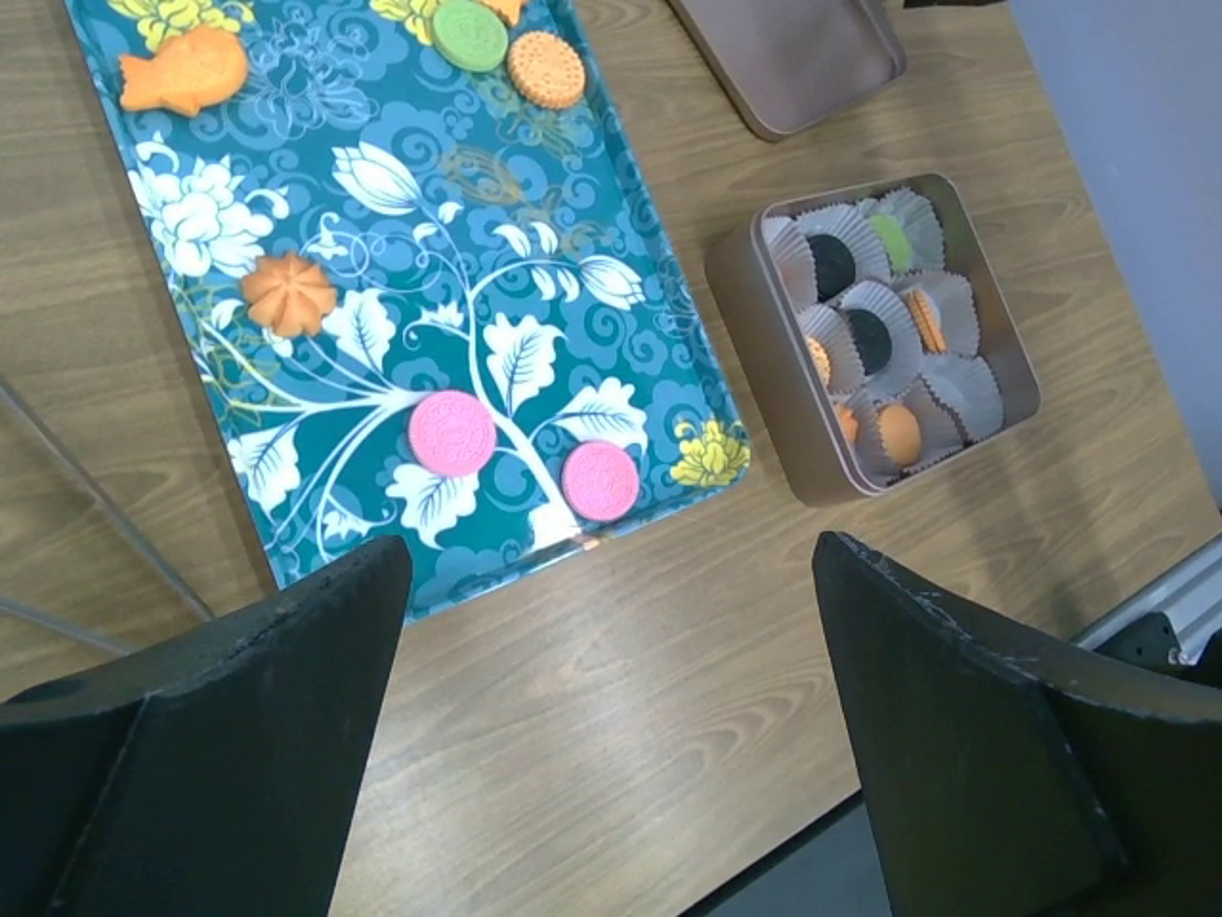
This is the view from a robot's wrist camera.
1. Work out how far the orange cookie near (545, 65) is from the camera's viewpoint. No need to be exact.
The orange cookie near (545, 65) sits about 17 inches away.
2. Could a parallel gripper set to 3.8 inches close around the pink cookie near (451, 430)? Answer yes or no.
yes
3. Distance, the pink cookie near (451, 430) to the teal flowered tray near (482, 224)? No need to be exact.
Approximately 5 inches.
